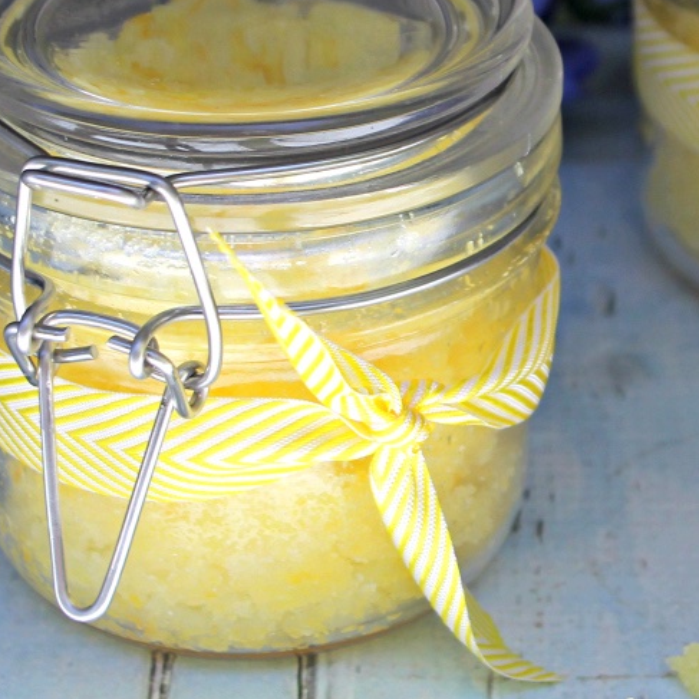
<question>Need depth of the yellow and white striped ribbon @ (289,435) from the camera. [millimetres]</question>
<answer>The depth is 400 millimetres.</answer>
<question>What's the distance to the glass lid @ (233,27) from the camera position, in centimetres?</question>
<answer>Depth: 43.0 centimetres.</answer>
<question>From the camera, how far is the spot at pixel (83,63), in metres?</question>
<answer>Around 0.419 metres.</answer>
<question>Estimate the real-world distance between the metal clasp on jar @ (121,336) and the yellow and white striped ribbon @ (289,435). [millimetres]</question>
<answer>Around 27 millimetres.</answer>
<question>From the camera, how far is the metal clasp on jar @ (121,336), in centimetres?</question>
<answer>The depth is 39.5 centimetres.</answer>
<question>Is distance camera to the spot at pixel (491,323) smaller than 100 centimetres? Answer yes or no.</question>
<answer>Yes.</answer>
